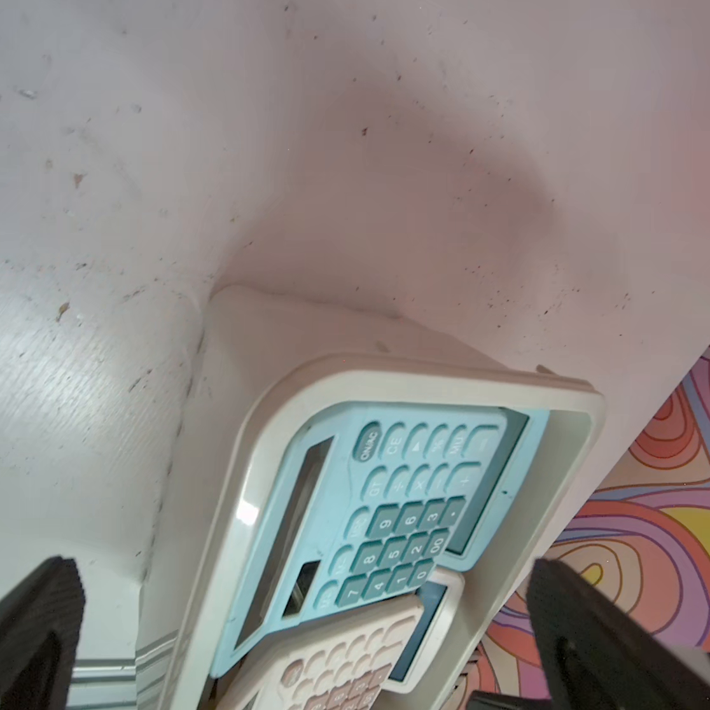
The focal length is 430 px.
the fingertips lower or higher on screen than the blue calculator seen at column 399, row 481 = Lower.
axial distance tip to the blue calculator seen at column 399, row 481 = 0.09 meters.
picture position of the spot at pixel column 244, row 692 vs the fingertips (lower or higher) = Lower.
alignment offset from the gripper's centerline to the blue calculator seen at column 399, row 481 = Right by 0.03 meters / down by 0.05 meters.
